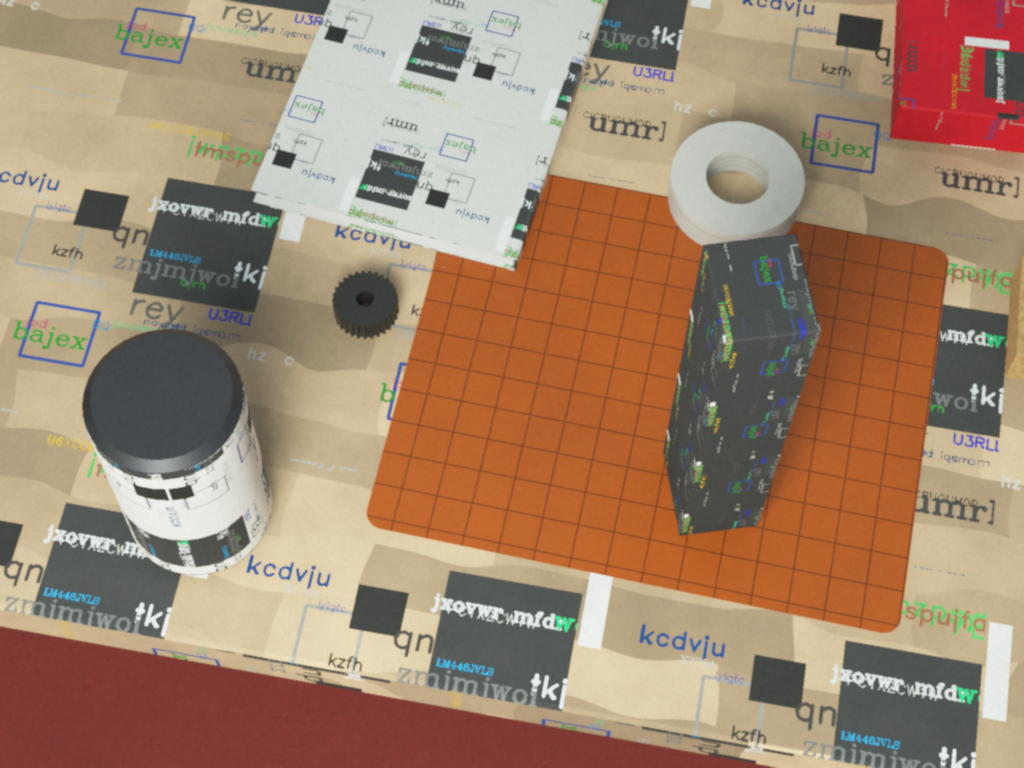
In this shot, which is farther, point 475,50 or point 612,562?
point 475,50

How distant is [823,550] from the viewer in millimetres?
884

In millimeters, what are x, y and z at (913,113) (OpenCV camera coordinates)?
(203, -136, 965)

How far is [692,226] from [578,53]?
11.8cm

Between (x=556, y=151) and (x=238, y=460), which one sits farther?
(x=556, y=151)

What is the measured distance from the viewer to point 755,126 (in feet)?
3.17

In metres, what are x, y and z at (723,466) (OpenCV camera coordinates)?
(0.091, 0.035, 0.819)

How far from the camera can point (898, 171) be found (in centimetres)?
97.8

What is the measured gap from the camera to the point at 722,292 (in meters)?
0.72

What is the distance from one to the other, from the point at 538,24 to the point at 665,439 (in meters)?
0.25

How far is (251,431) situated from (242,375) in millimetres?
115

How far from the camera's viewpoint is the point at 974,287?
94.8cm

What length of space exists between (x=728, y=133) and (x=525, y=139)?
10.2 cm

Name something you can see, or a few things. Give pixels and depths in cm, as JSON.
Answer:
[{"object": "gear", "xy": [371, 314], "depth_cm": 92.4}]

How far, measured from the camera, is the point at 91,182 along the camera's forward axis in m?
0.97

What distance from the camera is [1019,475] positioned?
90.2cm

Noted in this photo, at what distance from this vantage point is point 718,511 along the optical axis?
86.5 cm
